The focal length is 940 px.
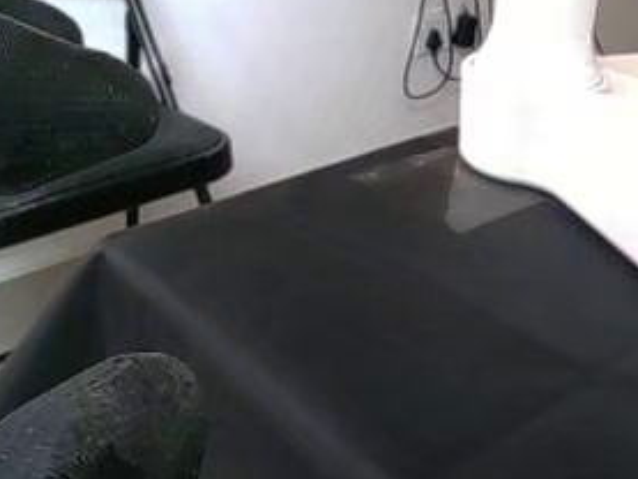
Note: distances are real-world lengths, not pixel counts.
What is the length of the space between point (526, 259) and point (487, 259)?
0.014 m

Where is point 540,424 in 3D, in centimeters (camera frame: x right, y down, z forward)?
(6.1, 5.1, 24.7)

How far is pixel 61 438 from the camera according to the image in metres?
0.077

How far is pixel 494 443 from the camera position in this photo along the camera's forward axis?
24.2 centimetres

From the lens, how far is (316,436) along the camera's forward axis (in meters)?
0.254

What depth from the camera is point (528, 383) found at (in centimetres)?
26.1

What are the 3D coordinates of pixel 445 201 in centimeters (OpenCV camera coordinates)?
(4.9, -1.4, 35.6)

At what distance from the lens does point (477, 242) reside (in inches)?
12.99

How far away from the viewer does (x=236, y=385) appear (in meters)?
0.277

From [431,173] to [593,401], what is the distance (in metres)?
0.144

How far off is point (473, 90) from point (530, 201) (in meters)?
0.047

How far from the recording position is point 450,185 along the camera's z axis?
0.367 meters

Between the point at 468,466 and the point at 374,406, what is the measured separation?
3.4cm

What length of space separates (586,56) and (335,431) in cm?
17.4

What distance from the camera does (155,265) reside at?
1.046ft

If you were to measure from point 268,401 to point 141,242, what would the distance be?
0.091 m

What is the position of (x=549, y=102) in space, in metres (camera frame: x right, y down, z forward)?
(0.084, -0.049, 0.337)

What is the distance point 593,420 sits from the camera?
0.810 ft
